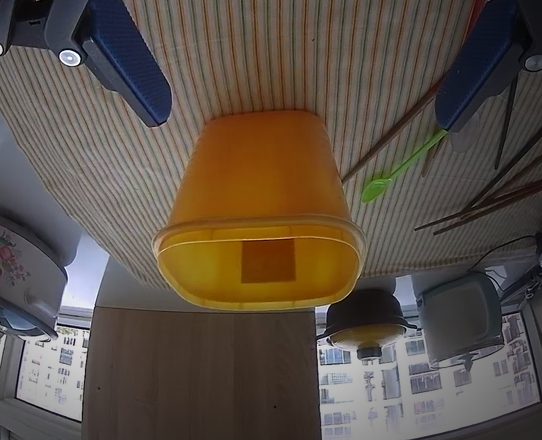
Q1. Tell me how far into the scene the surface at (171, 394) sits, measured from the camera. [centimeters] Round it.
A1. 59

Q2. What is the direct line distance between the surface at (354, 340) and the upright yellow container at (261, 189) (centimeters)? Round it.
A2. 45

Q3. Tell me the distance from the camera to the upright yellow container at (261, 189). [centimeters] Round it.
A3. 20

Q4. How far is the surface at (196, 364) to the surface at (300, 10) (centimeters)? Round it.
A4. 66

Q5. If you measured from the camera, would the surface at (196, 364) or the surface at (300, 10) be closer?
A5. surface at (300, 10)

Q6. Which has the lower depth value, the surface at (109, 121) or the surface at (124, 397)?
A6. surface at (109, 121)

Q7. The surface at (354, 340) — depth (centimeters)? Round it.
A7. 55

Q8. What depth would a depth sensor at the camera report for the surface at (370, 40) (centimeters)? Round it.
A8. 22

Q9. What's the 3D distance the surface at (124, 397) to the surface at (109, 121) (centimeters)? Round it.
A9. 61

